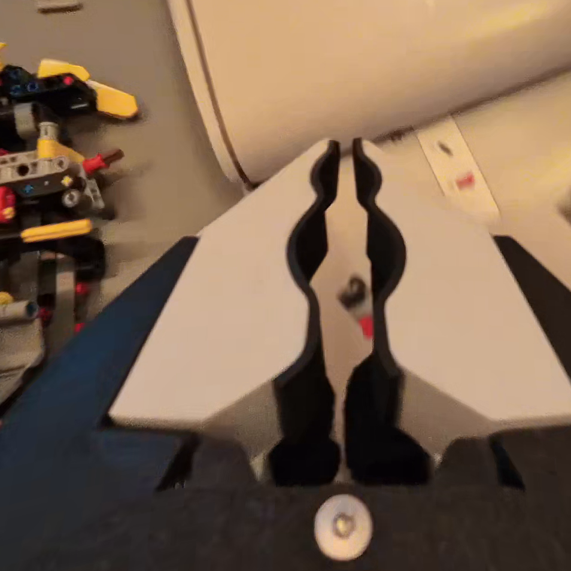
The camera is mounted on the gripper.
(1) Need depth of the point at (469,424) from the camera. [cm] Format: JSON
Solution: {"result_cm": 6.6}
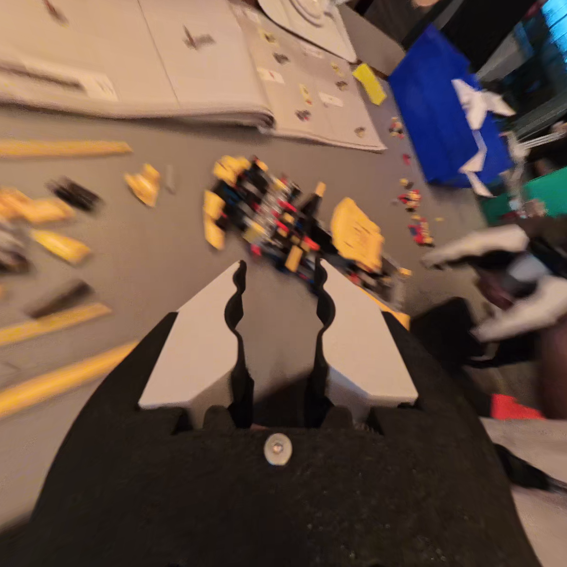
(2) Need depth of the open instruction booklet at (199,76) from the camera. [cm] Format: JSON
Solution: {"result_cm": 23.7}
